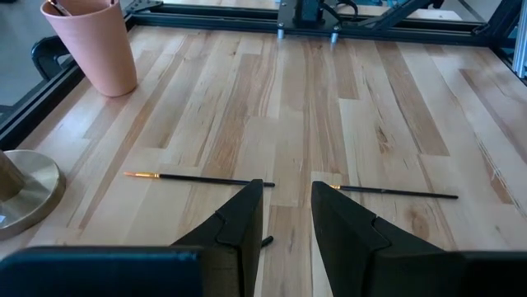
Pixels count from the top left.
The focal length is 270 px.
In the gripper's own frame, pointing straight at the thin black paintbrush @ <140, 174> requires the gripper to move down.
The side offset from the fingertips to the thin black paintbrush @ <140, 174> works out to 15.4 centimeters to the left.
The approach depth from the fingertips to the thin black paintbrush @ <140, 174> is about 17.9 centimeters.
